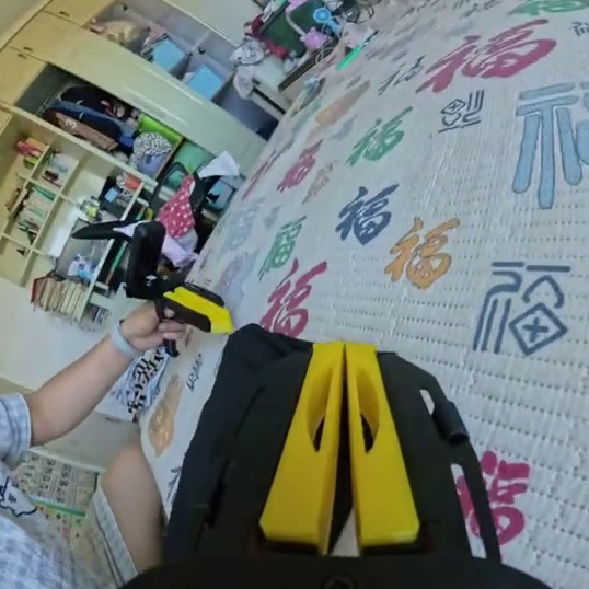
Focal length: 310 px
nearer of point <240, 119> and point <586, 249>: Point <586, 249>
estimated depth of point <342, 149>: 19.7 inches
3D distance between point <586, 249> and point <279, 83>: 86.9 inches
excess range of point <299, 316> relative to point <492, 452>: 8.5 inches
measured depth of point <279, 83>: 72.5 inches
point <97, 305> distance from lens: 94.6 inches
